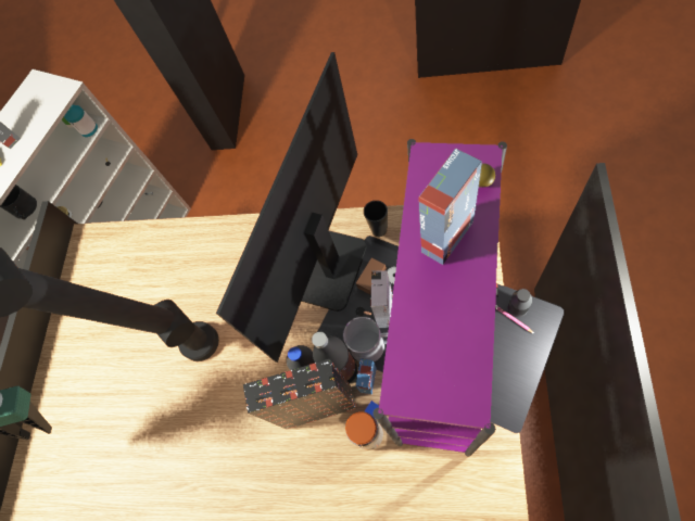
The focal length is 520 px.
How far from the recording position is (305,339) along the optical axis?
4.524ft

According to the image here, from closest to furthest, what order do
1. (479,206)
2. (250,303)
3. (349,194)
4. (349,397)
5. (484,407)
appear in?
(484,407) < (479,206) < (250,303) < (349,397) < (349,194)

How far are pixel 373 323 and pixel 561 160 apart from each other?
4.968 feet

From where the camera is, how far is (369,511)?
1.192 metres

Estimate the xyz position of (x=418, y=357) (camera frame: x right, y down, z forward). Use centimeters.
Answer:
(10.7, 14.7, 79.1)

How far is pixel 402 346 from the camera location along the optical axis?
0.802m

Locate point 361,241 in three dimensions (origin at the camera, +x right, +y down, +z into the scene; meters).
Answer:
(0.038, -0.053, 1.458)

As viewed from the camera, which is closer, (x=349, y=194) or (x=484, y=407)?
(x=484, y=407)

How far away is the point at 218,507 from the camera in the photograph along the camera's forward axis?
1.244m

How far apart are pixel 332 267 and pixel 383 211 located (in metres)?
0.207

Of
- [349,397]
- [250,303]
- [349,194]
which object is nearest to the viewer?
[250,303]

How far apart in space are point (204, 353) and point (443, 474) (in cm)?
66.5

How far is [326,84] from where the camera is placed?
1.101 m

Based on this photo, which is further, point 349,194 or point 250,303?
point 349,194

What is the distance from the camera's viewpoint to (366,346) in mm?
1342

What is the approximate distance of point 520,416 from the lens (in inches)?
48.20

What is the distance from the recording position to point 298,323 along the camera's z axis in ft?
4.591

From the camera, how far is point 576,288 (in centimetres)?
153.3

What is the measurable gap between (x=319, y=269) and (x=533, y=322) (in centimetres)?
57.2

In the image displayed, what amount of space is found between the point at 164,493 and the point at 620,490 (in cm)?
109.2

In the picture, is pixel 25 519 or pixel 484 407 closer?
pixel 484 407

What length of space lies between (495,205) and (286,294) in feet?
1.706

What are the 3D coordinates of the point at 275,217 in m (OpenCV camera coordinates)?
(-0.141, -0.084, 1.021)
